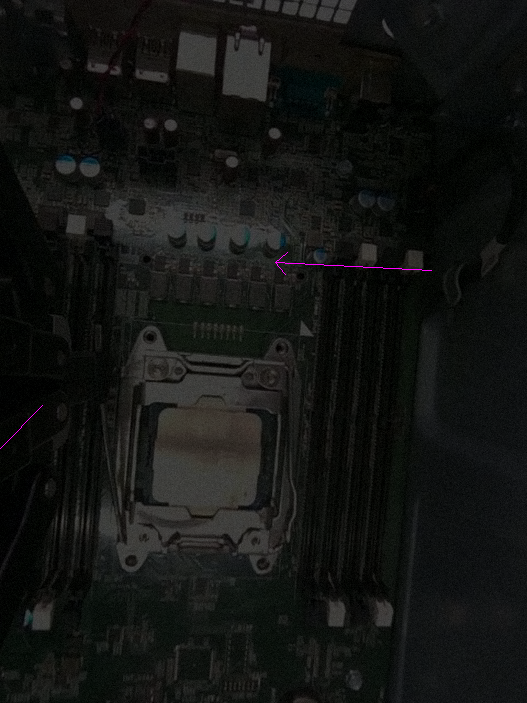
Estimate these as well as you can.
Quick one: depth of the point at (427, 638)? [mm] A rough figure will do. 177
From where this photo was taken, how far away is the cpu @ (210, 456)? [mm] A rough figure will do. 181
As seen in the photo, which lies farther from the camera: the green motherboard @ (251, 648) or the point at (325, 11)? green motherboard @ (251, 648)
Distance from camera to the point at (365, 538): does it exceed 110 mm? Yep
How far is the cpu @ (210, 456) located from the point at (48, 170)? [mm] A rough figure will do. 137
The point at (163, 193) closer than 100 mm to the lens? Nope
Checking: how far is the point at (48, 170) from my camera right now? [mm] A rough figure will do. 179
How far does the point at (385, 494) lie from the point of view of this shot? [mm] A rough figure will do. 197
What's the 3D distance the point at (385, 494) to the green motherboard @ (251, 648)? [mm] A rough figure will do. 91
